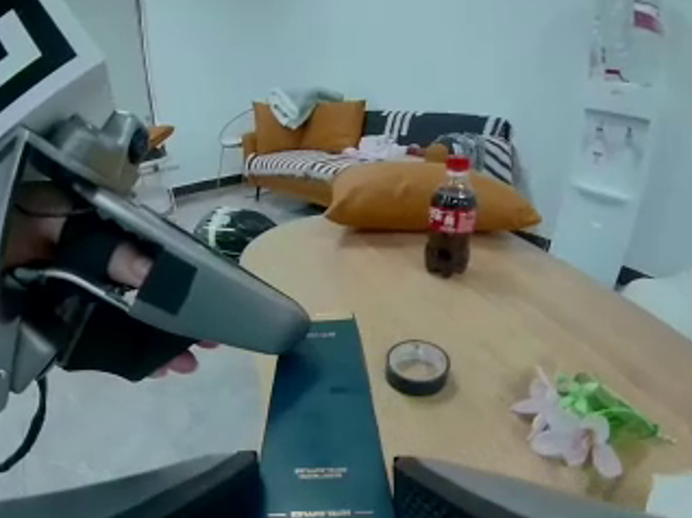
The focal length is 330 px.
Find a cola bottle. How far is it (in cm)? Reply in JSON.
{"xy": [451, 207], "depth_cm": 38.0}
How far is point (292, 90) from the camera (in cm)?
207.5
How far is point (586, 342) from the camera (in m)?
0.302
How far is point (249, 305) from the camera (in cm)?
12.2
